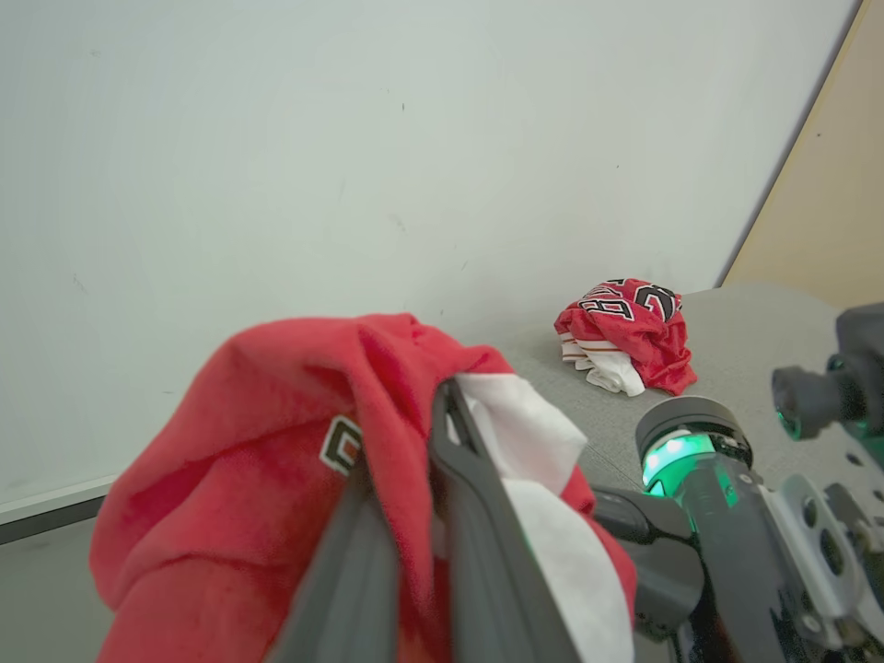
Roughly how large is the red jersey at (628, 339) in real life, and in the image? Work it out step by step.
Real span ≈ 15.1 cm
Endpoints: (562, 352), (686, 329)
Span in pixels = √((686 - 562)² + (352 - 329)²) = 126 px
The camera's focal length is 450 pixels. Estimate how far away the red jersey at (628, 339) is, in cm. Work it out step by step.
Depth = focal length · real span / span in pixels = 450 · 15.1 / 126 = 53.9 cm
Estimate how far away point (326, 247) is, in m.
0.66
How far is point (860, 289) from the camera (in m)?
1.13
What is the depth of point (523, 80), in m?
0.70
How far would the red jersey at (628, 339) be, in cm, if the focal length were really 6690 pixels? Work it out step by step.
Depth = focal length · real span / span in pixels = 6690 · 15.1 / 126 = 801.7 cm
